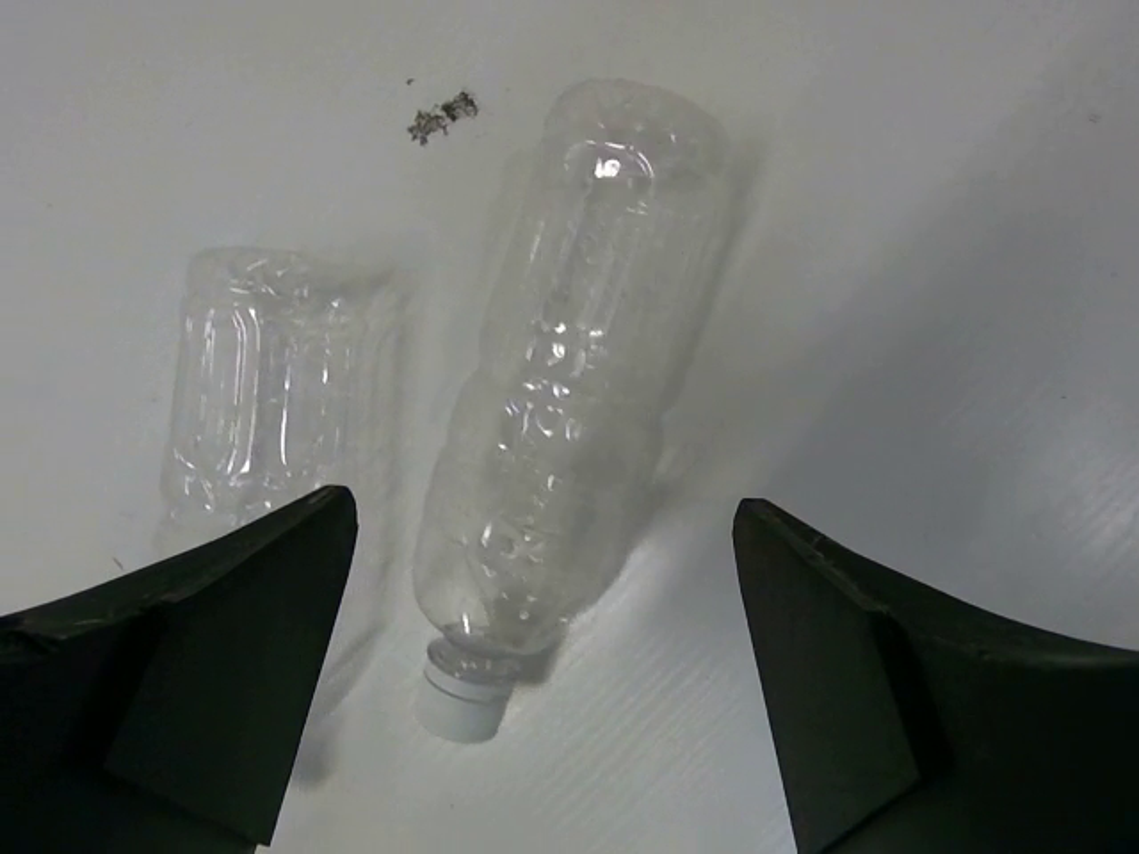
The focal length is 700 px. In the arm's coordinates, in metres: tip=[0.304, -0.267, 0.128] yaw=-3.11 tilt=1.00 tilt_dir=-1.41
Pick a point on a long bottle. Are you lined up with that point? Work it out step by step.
Long bottle: pixel (570, 374)
Going straight down, the gripper lands at: (613, 510)
Offset right in the picture ≈ -0.015 m
Offset up in the picture ≈ 0.051 m
Picture right, in the arm's axes = (cos(yaw), sin(yaw)) = (cos(-3.11), sin(-3.11)) = (-1.000, -0.032)
Picture up, in the arm's axes = (-sin(yaw), cos(yaw)) = (0.032, -1.000)
Move = offset right * picture right + offset up * picture up = -0.015 * (-1.000, -0.032) + 0.051 * (0.032, -1.000) = (0.017, -0.051) m
Goal = tip + move = (0.304, -0.267) + (0.017, -0.051) = (0.321, -0.318) m
Distance to move = sqrt(0.017^2 + (-0.051)^2) = 0.054 m
Lined up (within 0.02 m)? 0.054 >= 0.02, so no
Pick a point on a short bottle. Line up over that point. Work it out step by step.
Short bottle: pixel (267, 392)
Going straight down, the gripper lands at: (613, 510)
Offset right in the picture ≈ -0.144 m
Offset up in the picture ≈ 0.049 m
Picture right, in the arm's axes = (cos(yaw), sin(yaw)) = (cos(-3.11), sin(-3.11)) = (-1.000, -0.032)
Picture up, in the arm's axes = (-sin(yaw), cos(yaw)) = (0.032, -1.000)
Move = offset right * picture right + offset up * picture up = -0.144 * (-1.000, -0.032) + 0.049 * (0.032, -1.000) = (0.146, -0.044) m
Goal = tip + move = (0.304, -0.267) + (0.146, -0.044) = (0.450, -0.311) m
Distance to move = sqrt(0.146^2 + (-0.044)^2) = 0.152 m
Lined up to begin with (within 0.02 m)? 0.152 >= 0.02, so no
